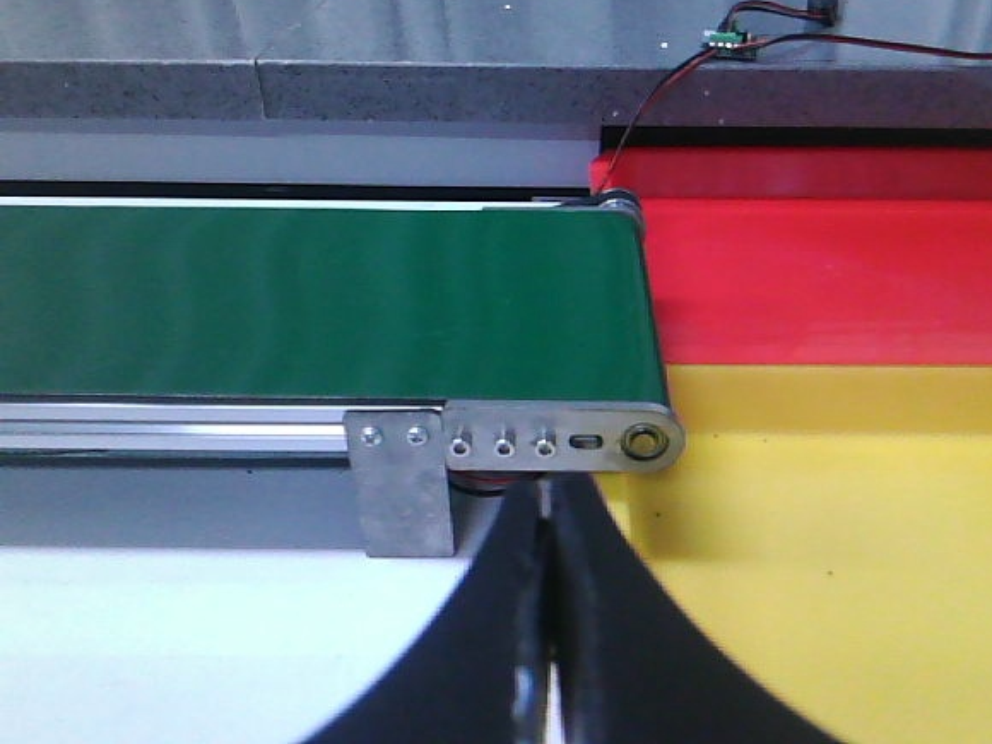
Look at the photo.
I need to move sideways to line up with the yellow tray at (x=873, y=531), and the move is 4.8 inches to the right.
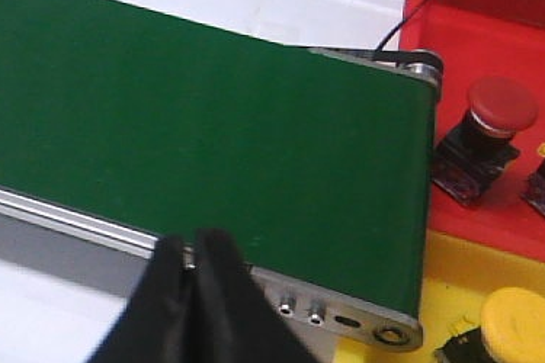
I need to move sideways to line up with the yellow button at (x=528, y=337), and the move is 5.5 inches to the right.
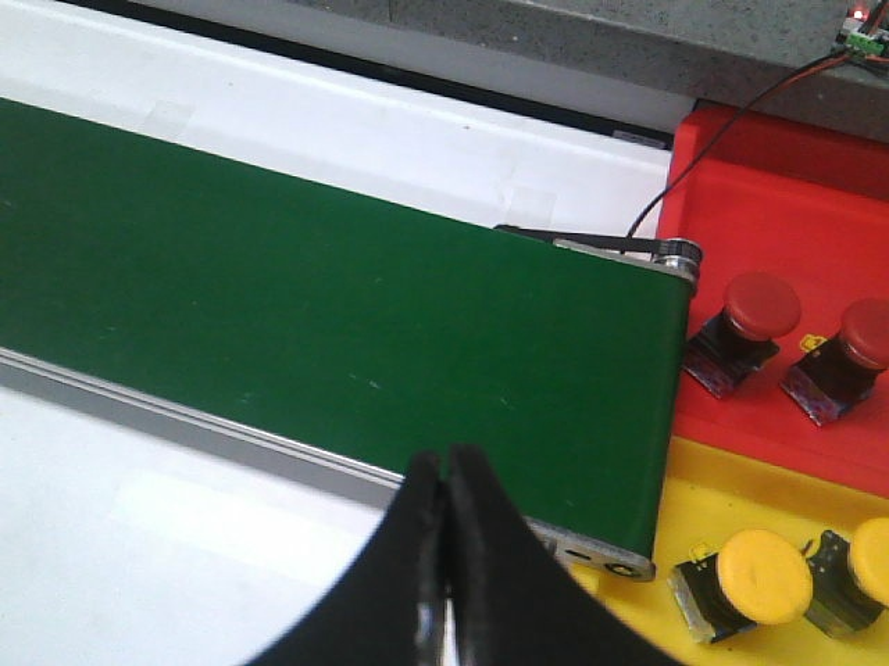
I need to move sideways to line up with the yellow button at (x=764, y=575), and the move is 5.0 inches to the right.
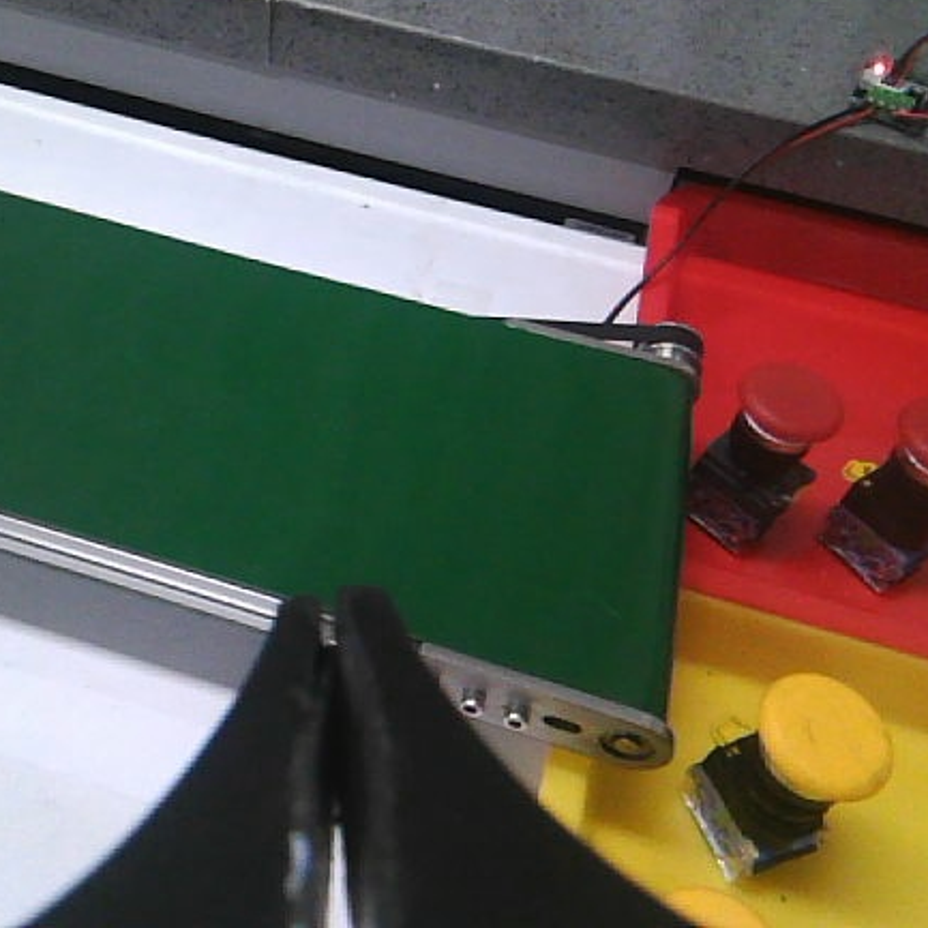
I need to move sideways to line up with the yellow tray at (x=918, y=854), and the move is 7.7 inches to the right.
